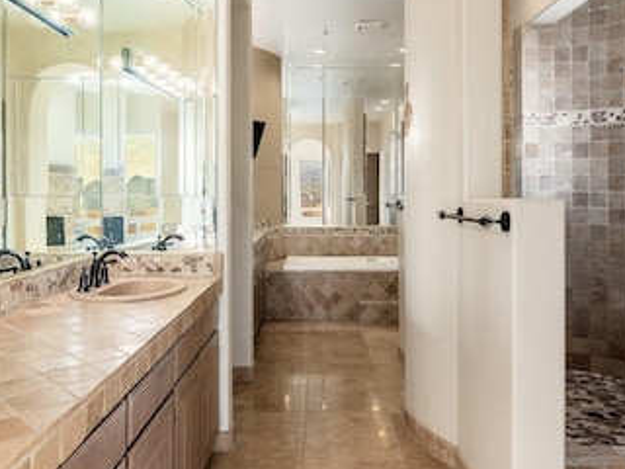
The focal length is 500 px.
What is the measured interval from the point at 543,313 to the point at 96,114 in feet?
6.92

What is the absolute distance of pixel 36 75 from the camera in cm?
195

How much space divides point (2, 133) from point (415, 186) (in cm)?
186

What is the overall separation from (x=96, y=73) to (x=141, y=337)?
58.1 inches

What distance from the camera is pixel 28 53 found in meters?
1.88

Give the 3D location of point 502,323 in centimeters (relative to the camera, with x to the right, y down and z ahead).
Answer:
(66, 30, 177)

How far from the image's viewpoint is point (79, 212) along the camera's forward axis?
90.1 inches

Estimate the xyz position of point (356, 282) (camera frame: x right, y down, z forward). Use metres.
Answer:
(0.42, 0.43, 4.82)

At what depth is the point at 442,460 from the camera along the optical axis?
2432 mm

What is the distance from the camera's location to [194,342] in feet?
6.52

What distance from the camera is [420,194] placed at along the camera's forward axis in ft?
8.29

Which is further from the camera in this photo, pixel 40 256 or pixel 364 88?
pixel 364 88

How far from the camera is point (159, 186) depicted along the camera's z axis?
108 inches

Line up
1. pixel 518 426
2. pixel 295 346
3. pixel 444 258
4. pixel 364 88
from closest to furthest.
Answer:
1. pixel 518 426
2. pixel 444 258
3. pixel 295 346
4. pixel 364 88

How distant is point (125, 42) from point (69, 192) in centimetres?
86

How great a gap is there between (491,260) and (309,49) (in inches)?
156

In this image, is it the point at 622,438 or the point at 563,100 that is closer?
the point at 622,438

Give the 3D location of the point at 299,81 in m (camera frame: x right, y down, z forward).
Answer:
(-0.16, -1.86, 5.78)

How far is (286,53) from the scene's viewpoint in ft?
17.4

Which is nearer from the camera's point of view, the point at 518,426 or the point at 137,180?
the point at 518,426

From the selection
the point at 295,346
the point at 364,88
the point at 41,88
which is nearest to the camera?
the point at 41,88

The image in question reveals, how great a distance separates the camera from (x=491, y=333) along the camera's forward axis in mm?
1892

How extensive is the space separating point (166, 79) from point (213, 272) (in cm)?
111
